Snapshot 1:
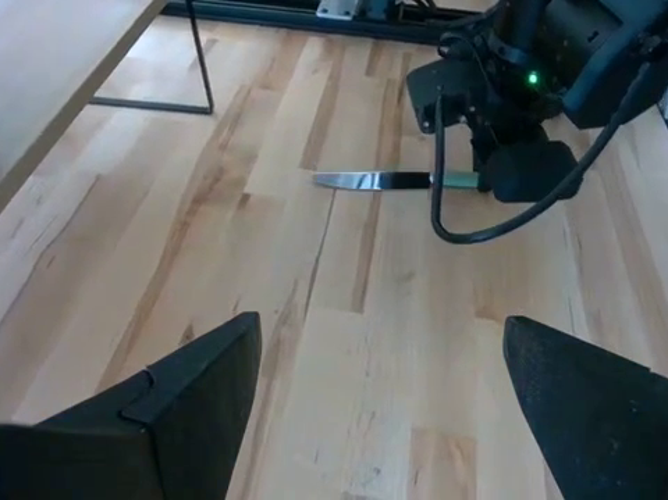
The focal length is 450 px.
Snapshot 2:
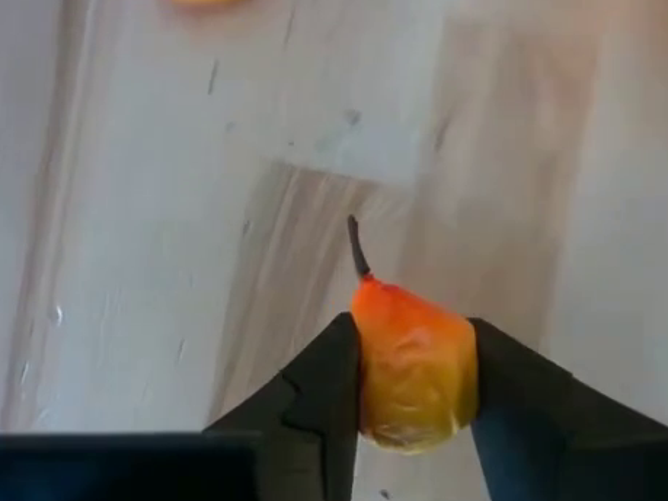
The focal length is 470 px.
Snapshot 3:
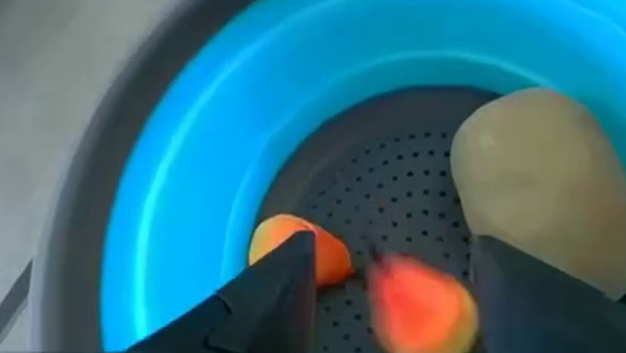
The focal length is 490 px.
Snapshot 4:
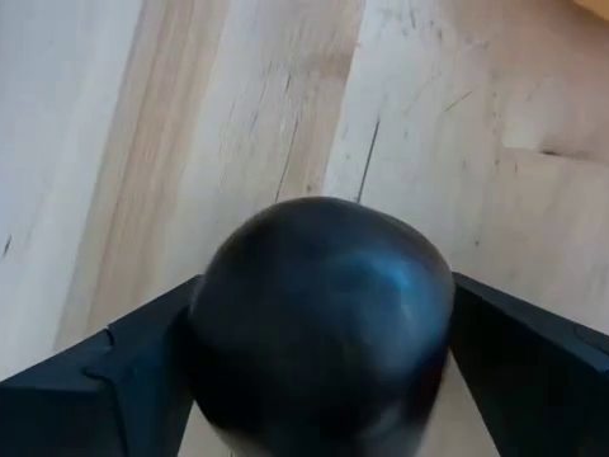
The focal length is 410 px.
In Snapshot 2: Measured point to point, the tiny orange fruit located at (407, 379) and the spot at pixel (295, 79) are 0.09 meters apart.
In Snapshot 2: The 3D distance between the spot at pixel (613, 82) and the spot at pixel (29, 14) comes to 0.16 meters.
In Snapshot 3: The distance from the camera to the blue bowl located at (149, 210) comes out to 0.17 meters.
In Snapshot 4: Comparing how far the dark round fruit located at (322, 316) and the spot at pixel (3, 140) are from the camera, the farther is the spot at pixel (3, 140).
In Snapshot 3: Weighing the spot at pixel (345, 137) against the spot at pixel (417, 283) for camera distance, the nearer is the spot at pixel (417, 283).
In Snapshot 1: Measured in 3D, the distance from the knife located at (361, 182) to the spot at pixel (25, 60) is 0.28 meters.
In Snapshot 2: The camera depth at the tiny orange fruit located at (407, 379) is 0.09 meters.
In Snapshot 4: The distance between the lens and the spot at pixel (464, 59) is 0.12 meters.
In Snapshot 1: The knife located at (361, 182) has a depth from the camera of 0.44 meters.
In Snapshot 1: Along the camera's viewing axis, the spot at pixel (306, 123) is 0.50 meters out.
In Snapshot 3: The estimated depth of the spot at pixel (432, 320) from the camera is 0.16 meters.
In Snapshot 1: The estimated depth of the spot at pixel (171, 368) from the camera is 0.08 meters.
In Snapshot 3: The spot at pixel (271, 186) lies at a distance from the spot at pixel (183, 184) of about 0.04 meters.
